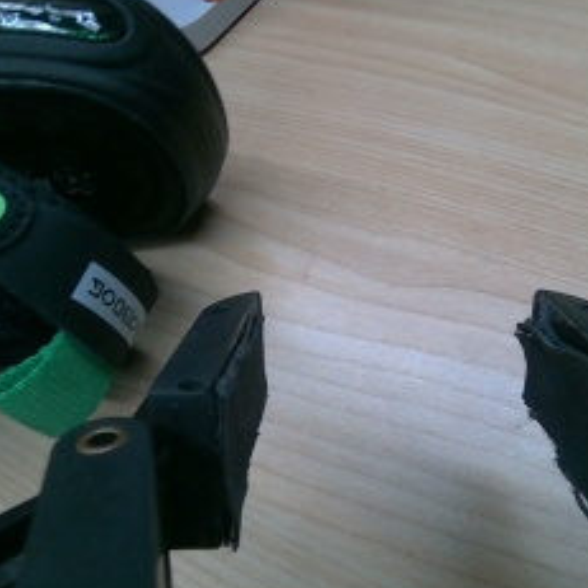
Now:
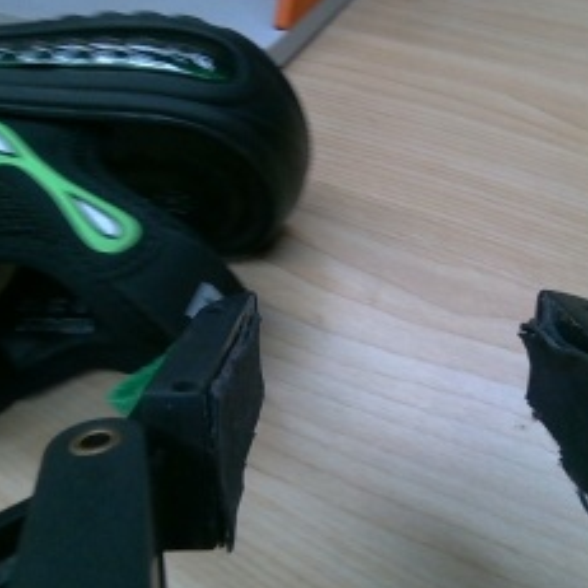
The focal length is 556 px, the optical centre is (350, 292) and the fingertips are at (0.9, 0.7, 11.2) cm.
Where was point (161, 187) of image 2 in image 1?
[56, 164]
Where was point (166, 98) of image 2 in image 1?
[42, 61]
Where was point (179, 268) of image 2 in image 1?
[57, 247]
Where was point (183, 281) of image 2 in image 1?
[63, 261]
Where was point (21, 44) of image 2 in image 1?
out of view
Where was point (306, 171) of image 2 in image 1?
[222, 142]
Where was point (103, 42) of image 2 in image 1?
out of view
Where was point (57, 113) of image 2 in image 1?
out of view
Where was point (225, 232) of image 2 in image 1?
[138, 213]
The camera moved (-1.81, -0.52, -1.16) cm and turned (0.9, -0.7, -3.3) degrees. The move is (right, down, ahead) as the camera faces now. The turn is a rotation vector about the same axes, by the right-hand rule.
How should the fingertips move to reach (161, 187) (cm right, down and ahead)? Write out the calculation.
Same point in image 1: (56, 164)
Lens distortion: small
Corrected for the turn = (56, 164) rotated by (-0.9, 0.7, 3.3) degrees = (73, 158)
Disparity in x = 73 − 161 = -88 px
Pixels from centre = 73 − 350 = -277 px
Depth = (focal length × move right − pixels from centre × move ahead) ÷ disparity = (556 × (-1.81) − (-277) × (-1.16)) ÷ (-88) = (-1006.36 − 321.32) ÷ (-88) = -1327.68 ÷ (-88) = 15.1 cm
Right of the camera = (x − centre x) × depth ÷ focal length = (161 − 350) × 15.1 ÷ 556 = -5.1 cm
Down from the camera = (y − centre y) × depth ÷ focal length = (187 − 292) × 15.1 ÷ 556 = -2.9 cm
Offset = (right, down, depth) − fingertips = (-5.1, -2.9, 15.1) − (0.9, 0.7, 11.2) = (-6.0, -3.6, 3.9) cm
Between the fingers? no
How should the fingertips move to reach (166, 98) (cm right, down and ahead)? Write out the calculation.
Same point in image 1: (42, 61)
Lens distortion: small
Corrected for the turn = (42, 61) rotated by (-0.9, 0.7, 3.3) degrees = (66, 56)
Disparity in x = 66 − 166 = -100 px
Pixels from centre = 66 − 350 = -284 px
Depth = (focal length × move right − pixels from centre × move ahead) ÷ disparity = (556 × (-1.81) − (-284) × (-1.16)) ÷ (-100) = (-1006.36 − 329.44) ÷ (-100) = -1335.8 ÷ (-100) = 13.4 cm
Right of the camera = (x − centre x) × depth ÷ focal length = (166 − 350) × 13.4 ÷ 556 = -4.4 cm
Down from the camera = (y − centre y) × depth ÷ focal length = (98 − 292) × 13.4 ÷ 556 = -4.7 cm
Offset = (right, down, depth) − fingertips = (-4.4, -4.7, 13.4) − (0.9, 0.7, 11.2) = (-5.3, -5.4, 2.2) cm
Between the fingers? no
